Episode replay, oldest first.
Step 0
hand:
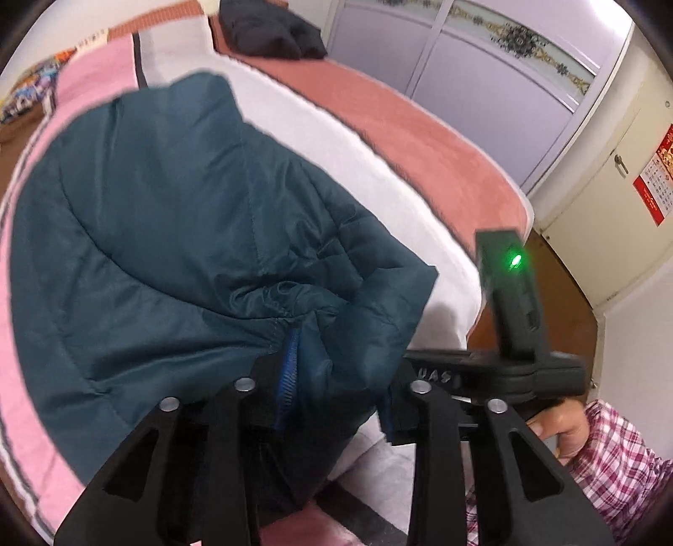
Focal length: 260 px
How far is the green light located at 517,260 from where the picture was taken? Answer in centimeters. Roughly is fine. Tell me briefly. Somewhere near 13 centimeters.
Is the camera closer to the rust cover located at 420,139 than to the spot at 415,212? No.
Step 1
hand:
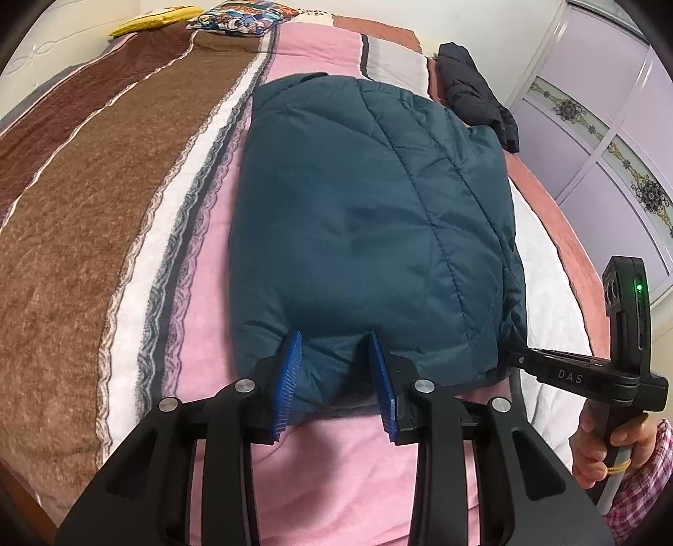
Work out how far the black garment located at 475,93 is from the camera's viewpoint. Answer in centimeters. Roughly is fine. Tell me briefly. Roughly 78 centimeters.
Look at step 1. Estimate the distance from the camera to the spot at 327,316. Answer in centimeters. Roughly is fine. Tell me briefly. It's roughly 12 centimeters from the lens.
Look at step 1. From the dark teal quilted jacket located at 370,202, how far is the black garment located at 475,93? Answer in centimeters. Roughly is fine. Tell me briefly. Close to 114 centimeters.
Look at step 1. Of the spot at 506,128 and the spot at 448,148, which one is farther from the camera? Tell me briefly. The farther one is the spot at 506,128.
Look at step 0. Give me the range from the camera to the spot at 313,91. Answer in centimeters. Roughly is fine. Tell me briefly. I'd estimate 50 centimeters.
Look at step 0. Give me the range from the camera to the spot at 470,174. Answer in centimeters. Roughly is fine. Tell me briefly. The depth is 46 centimeters.
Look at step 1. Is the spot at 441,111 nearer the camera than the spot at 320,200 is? No.
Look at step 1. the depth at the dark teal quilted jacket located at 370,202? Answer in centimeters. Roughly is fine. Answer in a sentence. The camera is 14 centimeters from the dark teal quilted jacket located at 370,202.
